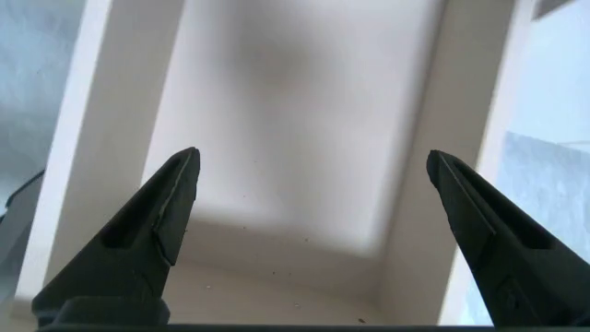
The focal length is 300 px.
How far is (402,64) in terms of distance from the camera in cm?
38.8

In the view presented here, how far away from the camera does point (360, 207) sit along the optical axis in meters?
0.384

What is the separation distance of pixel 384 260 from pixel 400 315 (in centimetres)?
7.7

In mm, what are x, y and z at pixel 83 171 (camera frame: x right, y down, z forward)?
(-186, 4, 265)

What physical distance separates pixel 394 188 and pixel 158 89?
317 millimetres

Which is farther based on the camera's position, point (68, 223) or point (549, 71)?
point (549, 71)

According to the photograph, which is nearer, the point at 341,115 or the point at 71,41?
the point at 341,115

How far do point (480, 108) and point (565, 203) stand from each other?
2.514ft

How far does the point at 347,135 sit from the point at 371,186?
7.3cm

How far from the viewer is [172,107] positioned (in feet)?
1.237

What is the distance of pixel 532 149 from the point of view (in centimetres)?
75.6

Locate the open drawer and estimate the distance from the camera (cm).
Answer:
(305, 120), 38.5 cm

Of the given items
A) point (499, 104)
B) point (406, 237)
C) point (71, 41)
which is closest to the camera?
point (499, 104)

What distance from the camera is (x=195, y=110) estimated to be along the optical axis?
37.8 centimetres

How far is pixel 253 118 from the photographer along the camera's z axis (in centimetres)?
38.2

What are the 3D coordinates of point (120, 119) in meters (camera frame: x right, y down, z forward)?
(-0.175, -0.047, 0.303)

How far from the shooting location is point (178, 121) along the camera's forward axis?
37.7 centimetres

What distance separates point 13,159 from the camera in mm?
717
